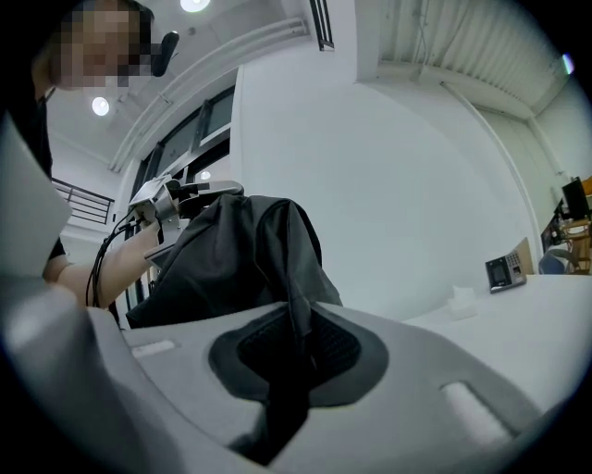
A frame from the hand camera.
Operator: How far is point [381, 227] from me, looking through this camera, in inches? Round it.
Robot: 24in
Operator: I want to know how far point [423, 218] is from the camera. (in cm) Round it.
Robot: 56cm
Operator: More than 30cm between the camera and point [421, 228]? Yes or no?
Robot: yes
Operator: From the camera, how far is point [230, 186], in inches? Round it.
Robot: 9in
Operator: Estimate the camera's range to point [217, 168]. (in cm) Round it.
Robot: 148cm
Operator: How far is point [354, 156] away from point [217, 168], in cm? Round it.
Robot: 156cm
